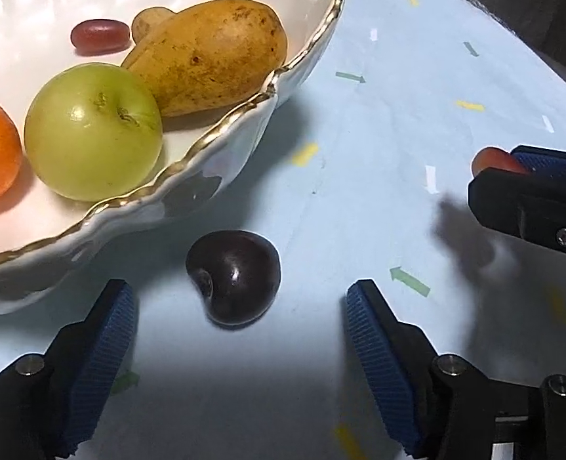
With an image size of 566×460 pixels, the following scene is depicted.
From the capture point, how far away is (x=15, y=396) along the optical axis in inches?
2.44

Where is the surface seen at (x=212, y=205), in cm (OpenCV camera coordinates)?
(-2.6, -0.9, 14.6)

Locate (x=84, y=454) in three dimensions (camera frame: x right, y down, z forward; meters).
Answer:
(-0.056, 0.069, 0.096)

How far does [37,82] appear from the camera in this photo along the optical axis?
17.2 centimetres

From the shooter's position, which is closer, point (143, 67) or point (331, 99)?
point (143, 67)

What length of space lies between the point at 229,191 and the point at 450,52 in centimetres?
16.2

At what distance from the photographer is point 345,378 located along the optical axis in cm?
11.6

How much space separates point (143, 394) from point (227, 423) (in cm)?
2.6

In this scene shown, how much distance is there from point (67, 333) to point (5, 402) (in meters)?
0.03

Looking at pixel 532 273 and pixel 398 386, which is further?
pixel 532 273

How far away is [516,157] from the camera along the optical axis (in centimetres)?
11.8

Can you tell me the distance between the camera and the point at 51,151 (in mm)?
104

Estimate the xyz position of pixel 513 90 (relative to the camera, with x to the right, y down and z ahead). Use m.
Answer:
(0.135, -0.074, 0.195)

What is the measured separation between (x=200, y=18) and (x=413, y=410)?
132 millimetres

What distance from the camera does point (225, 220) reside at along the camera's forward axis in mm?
143

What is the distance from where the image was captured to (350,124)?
17.2 centimetres

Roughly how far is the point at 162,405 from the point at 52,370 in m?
0.04

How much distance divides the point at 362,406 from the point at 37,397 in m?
0.09

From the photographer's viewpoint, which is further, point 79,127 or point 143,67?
point 143,67

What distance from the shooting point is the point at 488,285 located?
13.4 cm

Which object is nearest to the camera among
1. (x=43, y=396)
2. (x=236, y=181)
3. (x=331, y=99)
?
(x=43, y=396)

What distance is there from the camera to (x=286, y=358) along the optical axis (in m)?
0.12

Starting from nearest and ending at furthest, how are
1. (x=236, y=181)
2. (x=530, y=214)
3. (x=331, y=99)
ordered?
(x=530, y=214)
(x=236, y=181)
(x=331, y=99)
